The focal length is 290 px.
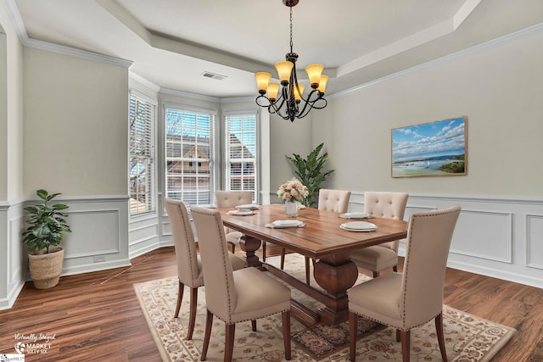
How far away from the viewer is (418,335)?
2.13m

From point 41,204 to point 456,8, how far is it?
4930mm

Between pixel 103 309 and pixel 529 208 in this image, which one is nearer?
pixel 103 309

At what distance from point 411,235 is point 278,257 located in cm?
297

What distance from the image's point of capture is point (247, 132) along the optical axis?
18.2 ft

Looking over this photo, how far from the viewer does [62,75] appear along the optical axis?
3.40 m

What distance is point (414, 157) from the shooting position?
4133mm

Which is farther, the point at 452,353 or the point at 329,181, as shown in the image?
the point at 329,181

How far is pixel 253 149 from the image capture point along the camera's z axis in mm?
5543

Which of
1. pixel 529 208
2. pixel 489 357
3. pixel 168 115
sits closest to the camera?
pixel 489 357

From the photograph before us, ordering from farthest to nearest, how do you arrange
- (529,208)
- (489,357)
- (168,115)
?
(168,115), (529,208), (489,357)

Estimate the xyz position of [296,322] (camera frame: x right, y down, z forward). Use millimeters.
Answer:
(204, 1153, 2322)

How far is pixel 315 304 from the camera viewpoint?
264 centimetres

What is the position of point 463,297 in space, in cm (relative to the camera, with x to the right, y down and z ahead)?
(189, 114, 281)

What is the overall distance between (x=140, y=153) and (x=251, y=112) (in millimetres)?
2140

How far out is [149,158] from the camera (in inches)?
187

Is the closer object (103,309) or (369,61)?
(103,309)

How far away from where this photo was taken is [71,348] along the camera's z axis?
1976mm

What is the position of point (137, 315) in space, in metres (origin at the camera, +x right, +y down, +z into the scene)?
(-1.15, 1.16, 2.45)

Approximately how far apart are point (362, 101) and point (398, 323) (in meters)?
4.02

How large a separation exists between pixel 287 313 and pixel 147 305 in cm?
152

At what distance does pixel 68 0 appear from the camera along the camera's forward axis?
2477 mm

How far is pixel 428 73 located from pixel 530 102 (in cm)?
124
